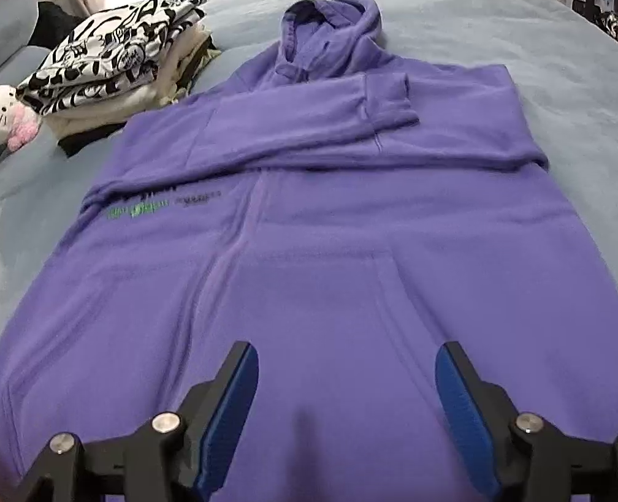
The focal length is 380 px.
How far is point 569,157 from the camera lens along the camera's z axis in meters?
0.271

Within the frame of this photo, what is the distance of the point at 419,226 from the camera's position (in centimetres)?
24.8

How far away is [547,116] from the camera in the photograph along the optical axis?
0.319 metres

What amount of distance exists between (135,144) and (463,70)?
1.437 ft

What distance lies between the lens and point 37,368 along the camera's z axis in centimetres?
22.7

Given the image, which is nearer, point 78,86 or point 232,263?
point 232,263

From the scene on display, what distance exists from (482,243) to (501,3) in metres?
0.670

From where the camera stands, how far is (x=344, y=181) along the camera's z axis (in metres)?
0.314

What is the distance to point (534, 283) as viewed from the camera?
0.186m

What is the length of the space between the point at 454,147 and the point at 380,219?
0.347 feet

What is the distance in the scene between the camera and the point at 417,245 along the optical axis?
231 mm

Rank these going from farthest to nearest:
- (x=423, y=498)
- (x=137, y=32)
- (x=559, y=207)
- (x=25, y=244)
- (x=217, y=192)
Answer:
(x=137, y=32) → (x=25, y=244) → (x=217, y=192) → (x=559, y=207) → (x=423, y=498)

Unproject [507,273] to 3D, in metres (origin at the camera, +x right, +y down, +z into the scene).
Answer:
(0.115, 0.013, 0.197)

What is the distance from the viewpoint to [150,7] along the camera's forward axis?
0.538 meters

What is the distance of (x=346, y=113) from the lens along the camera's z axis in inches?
14.53

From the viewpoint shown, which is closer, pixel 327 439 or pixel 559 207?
pixel 327 439

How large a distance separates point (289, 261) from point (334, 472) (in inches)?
5.44

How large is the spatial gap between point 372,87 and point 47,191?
1.670ft

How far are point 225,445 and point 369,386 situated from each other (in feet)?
0.334

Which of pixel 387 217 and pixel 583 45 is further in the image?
pixel 583 45

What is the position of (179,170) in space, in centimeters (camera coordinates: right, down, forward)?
(-13.4, -8.2, 36.7)

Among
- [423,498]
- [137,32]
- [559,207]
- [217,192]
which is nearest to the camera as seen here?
[423,498]

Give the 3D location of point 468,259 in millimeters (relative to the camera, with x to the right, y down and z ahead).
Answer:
(95, 5, 212)
